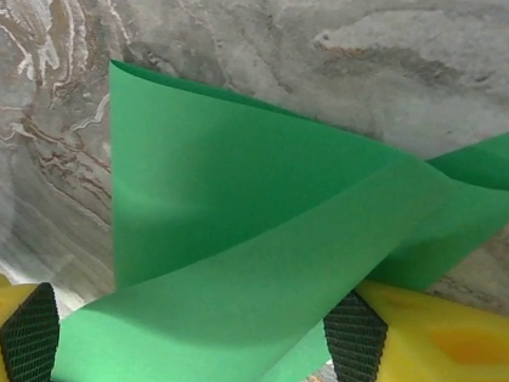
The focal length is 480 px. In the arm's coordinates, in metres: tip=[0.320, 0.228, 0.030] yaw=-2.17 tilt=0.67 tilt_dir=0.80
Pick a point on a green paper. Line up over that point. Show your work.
Green paper: pixel (256, 211)
Going straight down, the gripper lands at: (192, 303)
Offset right in the picture ≈ 0.005 m
Offset up in the picture ≈ 0.016 m
Picture right, in the arm's axes = (cos(yaw), sin(yaw)) = (cos(-2.17), sin(-2.17)) = (-0.564, -0.826)
Picture up, in the arm's axes = (-sin(yaw), cos(yaw)) = (0.826, -0.564)
Move = offset right · picture right + offset up · picture up = 0.005 · (-0.564, -0.826) + 0.016 · (0.826, -0.564) = (0.010, -0.013) m
Goal = tip + move = (0.320, 0.228) + (0.010, -0.013) = (0.330, 0.215) m
Distance to move = √(0.010² + (-0.013)²) = 0.016 m
Lined up to begin with (within 0.02 m)? 0.016 < 0.02, so yes
